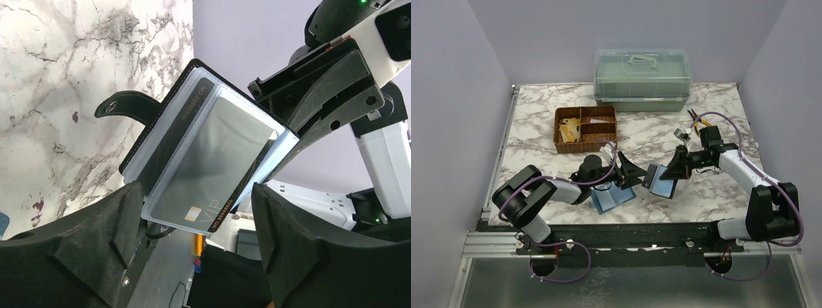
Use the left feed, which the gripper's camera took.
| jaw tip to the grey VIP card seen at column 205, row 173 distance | 0.6 in |
